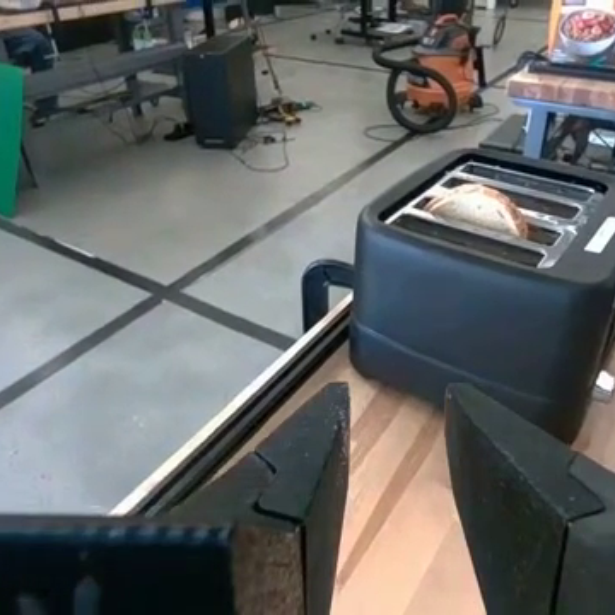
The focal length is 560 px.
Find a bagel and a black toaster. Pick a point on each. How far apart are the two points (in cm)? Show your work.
Bagel: at (475, 207), depth ≈ 48.5 cm
Black toaster: at (497, 281), depth ≈ 41.2 cm
Difference in the image plane ≈ 6.8 cm
Depth difference = 48.5 − 41.2 = 7.3 cm
Straight-line distance = √(difference in the image plane² + depth difference²) = √(6.8² + 7.3²) = 10.0 cm
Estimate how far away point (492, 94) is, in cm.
419.3
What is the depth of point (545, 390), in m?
0.436
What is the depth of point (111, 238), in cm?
263.2
